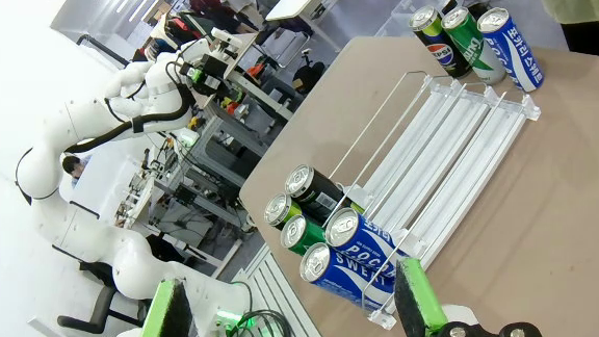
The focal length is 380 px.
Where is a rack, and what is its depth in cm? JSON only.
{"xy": [443, 159], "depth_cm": 57.1}
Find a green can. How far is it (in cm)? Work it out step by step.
Pixel: (300, 234)
Edges: (293, 251), (310, 223)
Size in the image = √((310 − 293)² + (251 − 223)²) = 33 px
Actual size ≈ 4.6 cm
Distance from the camera = focal length × actual size ÷ size in the image = 380 × 4.6 ÷ 33 = 53.0 cm
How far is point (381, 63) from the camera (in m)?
0.890
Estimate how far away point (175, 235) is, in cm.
326.4
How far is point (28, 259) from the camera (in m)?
2.580
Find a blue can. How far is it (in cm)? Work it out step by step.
Pixel: (350, 234)
Edges: (354, 260), (376, 225)
Size in the image = √((376 − 354)² + (260 − 225)²) = 41 px
Actual size ≈ 4.9 cm
Distance from the camera = focal length × actual size ÷ size in the image = 380 × 4.9 ÷ 41 = 45.4 cm
